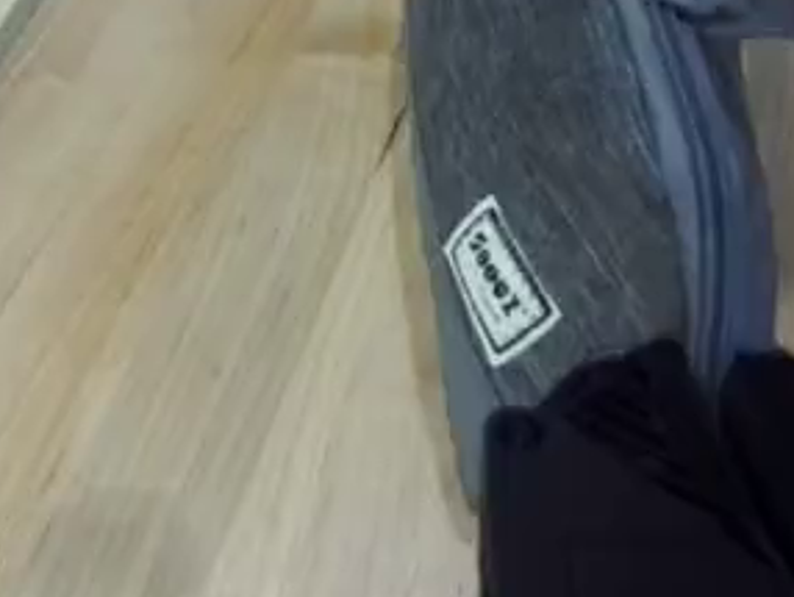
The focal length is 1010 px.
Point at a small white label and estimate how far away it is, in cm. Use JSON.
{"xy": [512, 309], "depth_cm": 22.9}
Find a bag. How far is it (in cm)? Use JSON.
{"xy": [578, 6], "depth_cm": 23.4}
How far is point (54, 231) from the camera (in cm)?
31.1
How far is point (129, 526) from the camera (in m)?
0.253
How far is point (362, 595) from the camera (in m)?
0.239
